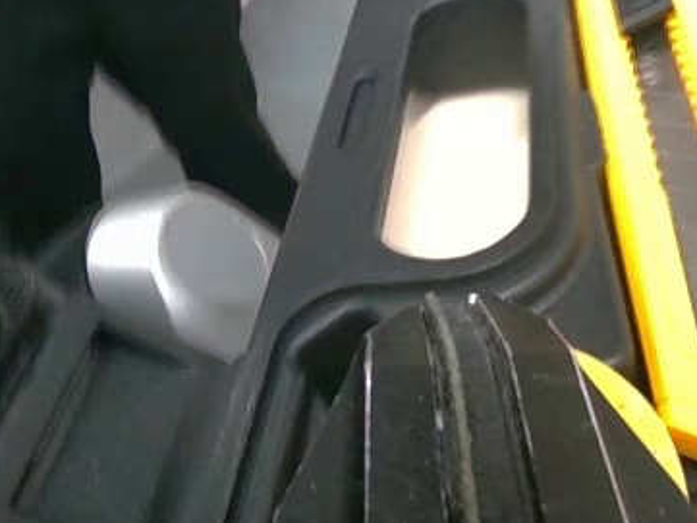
Which has more distance from the camera: pixel column 630, row 342 or pixel column 445, row 512? -> pixel column 630, row 342
Find out if pixel column 412, row 423 is farther than 40 mm from the camera
(yes/no) -> yes
Measured from the camera, is pixel column 257, row 350 farther than pixel column 363, row 8? (yes/no) -> no
